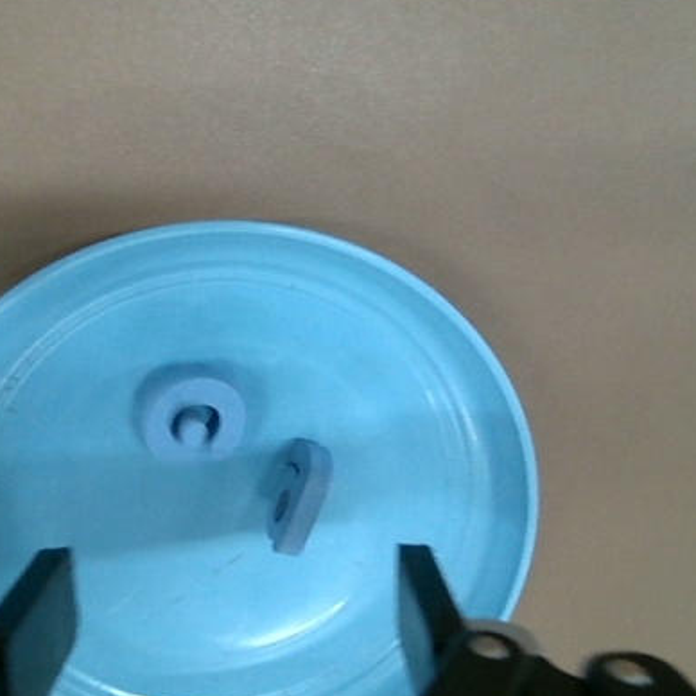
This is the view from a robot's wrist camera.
I want to know how far the round blue letter located at 189,413 is from the camera. A rough figure will do. Reply in plain English.
The camera is 217 millimetres from the round blue letter located at 189,413.

In this picture, how far from the camera is the narrow blue letter located at 298,497? A rough figure will do. Reply in plain English.
Maybe 220 millimetres.

What's the grasp width for the narrow blue letter located at 298,497? A rough figure will do. Reply in plain English.
About 15 millimetres across.

What's your best estimate of how long the narrow blue letter located at 298,497 is? A rough figure will do. Reply in plain English.
It's about 36 millimetres long.

